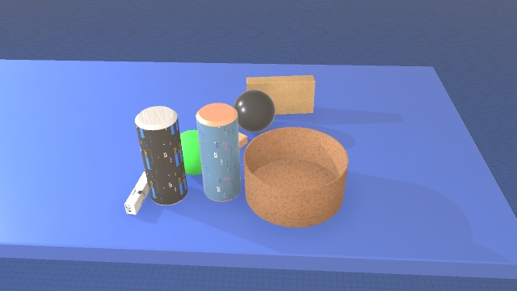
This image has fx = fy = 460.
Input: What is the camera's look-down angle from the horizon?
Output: About 36 deg
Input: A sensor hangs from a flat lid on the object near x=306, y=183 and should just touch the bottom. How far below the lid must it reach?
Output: About 5.8 cm
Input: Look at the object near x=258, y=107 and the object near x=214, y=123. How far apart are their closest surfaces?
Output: About 10.4 cm
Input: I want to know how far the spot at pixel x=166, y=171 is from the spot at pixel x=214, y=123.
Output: About 9.7 cm
